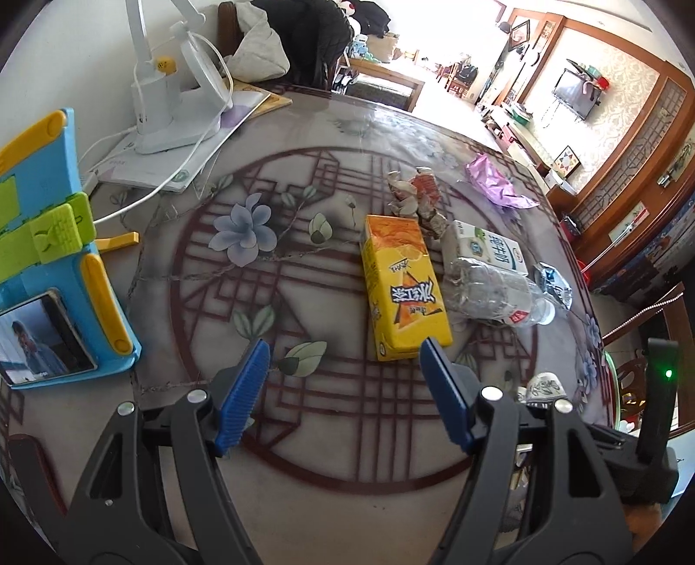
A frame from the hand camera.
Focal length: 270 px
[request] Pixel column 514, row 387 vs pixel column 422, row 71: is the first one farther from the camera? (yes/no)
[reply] no
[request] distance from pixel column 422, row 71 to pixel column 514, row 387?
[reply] 510.9 cm
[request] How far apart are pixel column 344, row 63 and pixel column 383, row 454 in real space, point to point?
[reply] 187.5 cm
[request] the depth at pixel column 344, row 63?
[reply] 132.3 cm
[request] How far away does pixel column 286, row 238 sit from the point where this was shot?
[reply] 26.0 cm
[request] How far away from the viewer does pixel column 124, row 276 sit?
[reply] 19.3 cm
